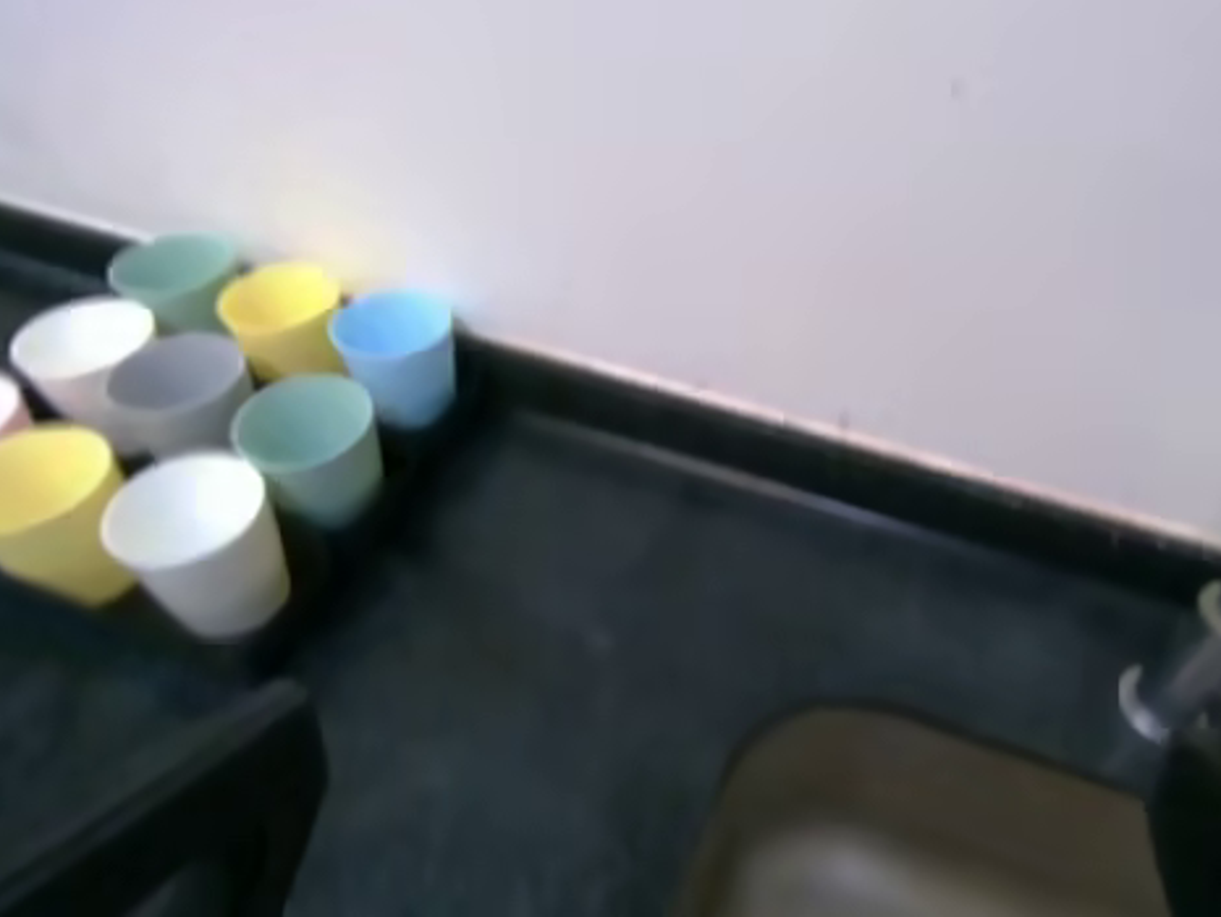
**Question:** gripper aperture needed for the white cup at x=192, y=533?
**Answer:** ~10.0 cm

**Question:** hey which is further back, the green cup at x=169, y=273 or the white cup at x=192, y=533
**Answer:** the green cup

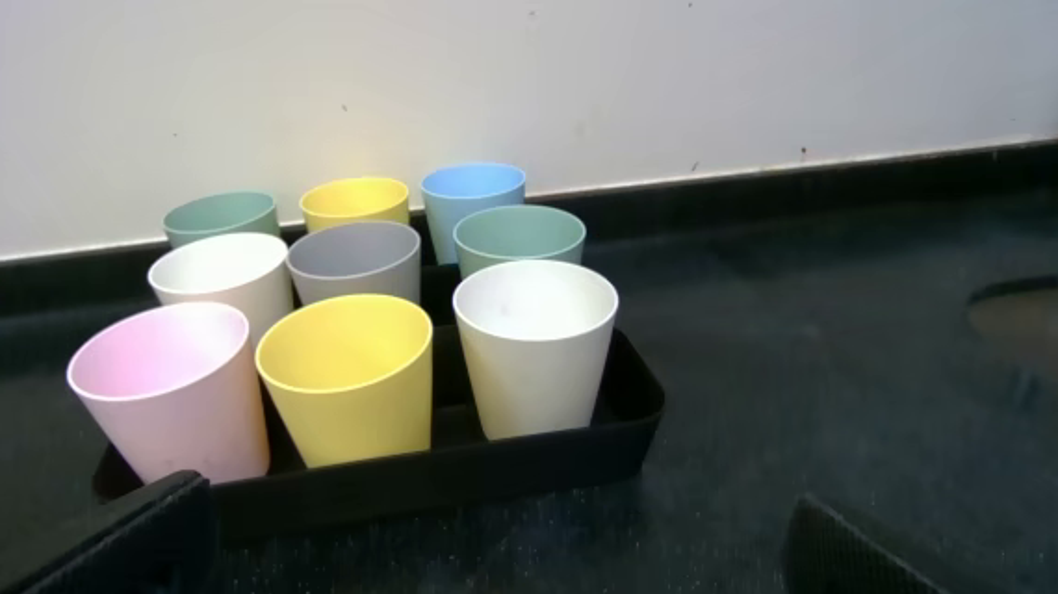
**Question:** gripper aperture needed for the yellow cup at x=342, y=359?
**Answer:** ~6.4 cm

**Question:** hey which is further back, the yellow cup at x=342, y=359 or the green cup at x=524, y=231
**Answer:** the green cup

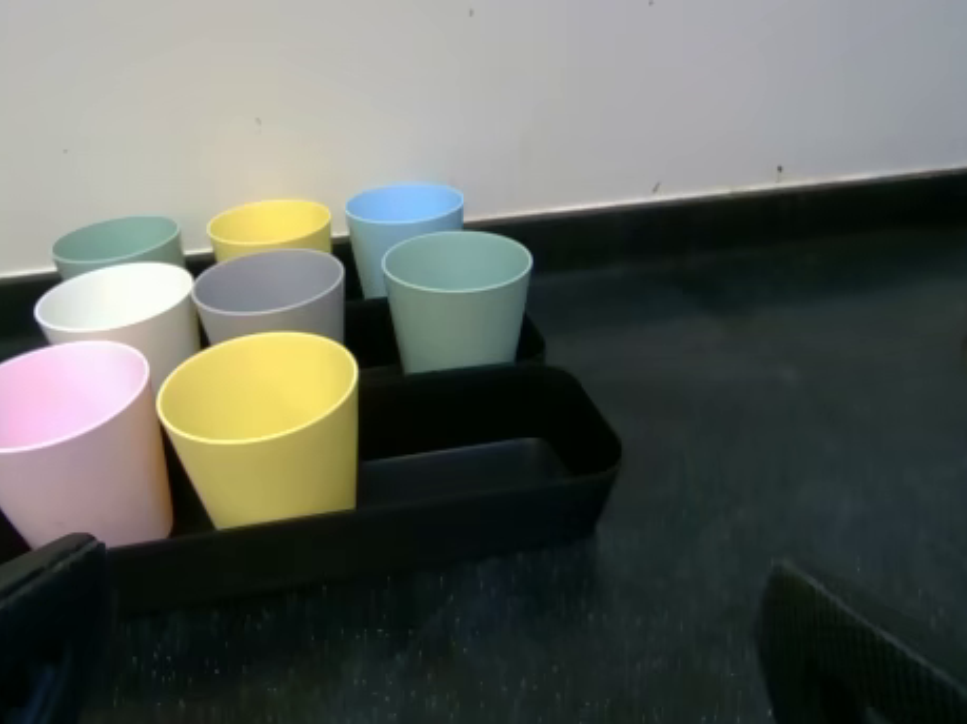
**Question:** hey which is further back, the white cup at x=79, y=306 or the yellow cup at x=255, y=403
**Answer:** the white cup

